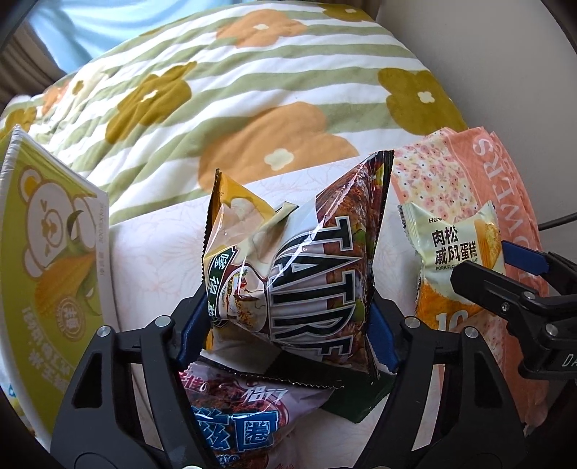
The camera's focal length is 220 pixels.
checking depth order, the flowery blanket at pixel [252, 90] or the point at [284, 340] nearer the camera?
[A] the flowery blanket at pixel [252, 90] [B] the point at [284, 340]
B

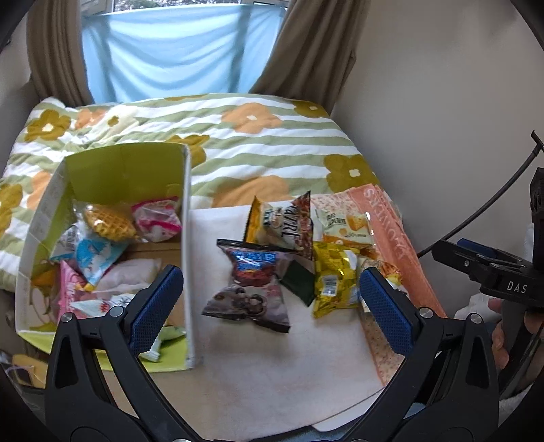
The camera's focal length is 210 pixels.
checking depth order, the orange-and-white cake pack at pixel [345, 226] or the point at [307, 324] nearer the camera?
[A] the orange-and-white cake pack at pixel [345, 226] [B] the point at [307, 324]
B

